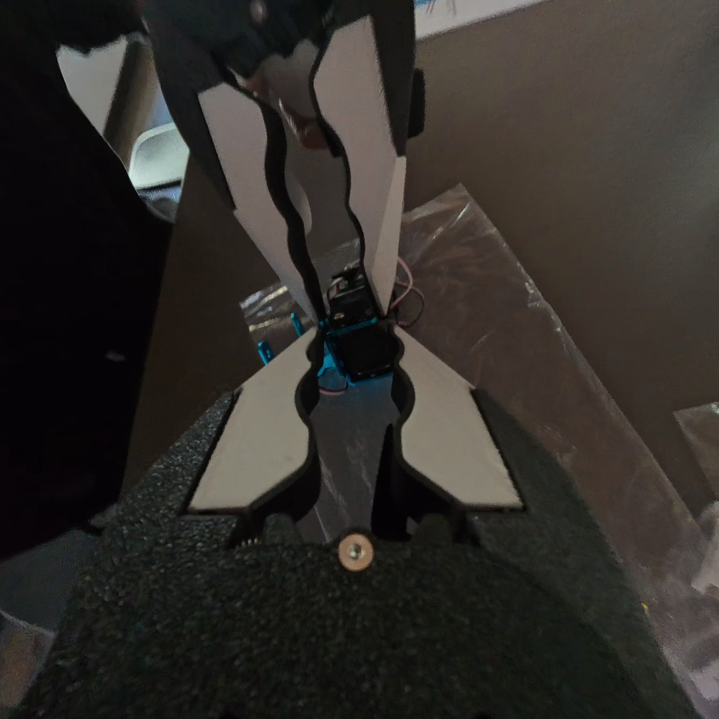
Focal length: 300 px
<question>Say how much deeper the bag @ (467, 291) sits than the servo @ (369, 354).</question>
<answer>4.4 cm</answer>
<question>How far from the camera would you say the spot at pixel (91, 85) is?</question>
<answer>140.4 cm</answer>
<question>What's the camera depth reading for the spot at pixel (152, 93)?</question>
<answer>149.0 cm</answer>
